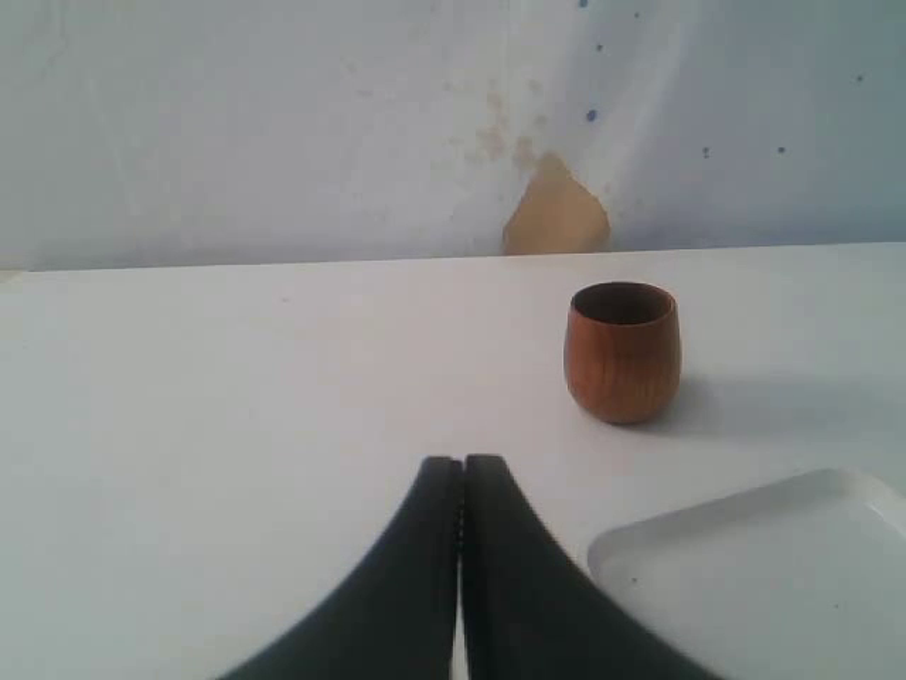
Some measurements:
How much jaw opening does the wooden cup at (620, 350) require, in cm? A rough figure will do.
Somewhere near 7 centimeters.
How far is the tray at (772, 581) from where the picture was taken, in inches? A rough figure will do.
Estimated at 13 inches.
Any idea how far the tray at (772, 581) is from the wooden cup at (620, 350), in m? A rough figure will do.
It comes to 0.14 meters.
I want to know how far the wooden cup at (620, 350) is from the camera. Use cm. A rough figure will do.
I'd estimate 41 centimeters.
